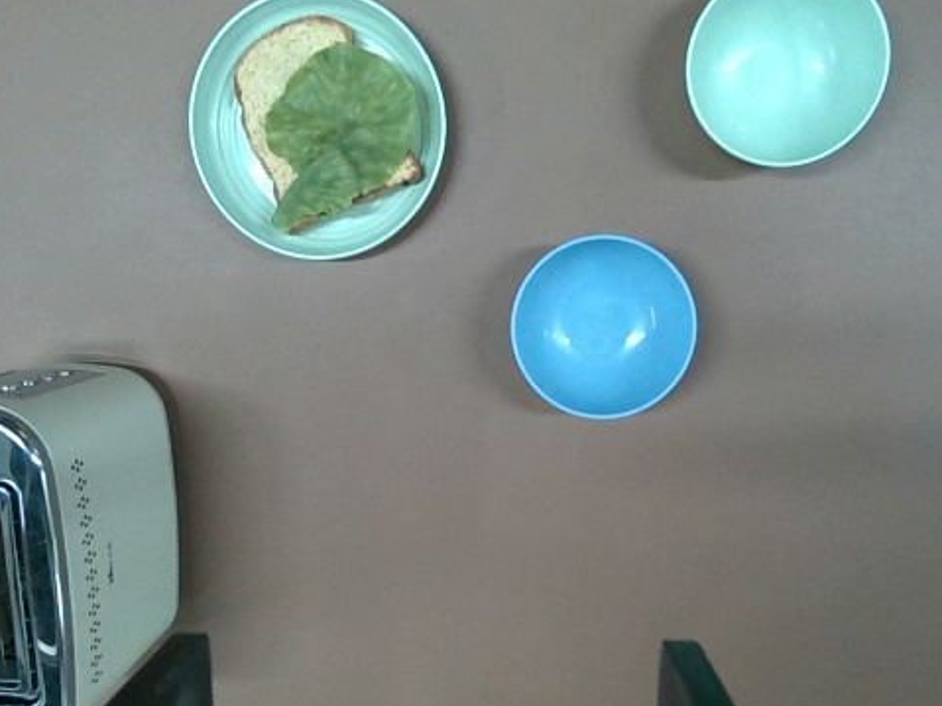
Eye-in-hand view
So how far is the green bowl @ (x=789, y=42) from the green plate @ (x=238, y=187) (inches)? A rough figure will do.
About 17 inches
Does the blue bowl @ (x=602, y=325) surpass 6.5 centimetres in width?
Yes
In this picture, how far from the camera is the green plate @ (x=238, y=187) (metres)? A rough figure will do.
About 0.60 metres
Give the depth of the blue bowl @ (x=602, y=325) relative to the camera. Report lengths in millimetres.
About 602 millimetres
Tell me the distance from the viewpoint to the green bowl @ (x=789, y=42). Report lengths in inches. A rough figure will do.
About 22 inches
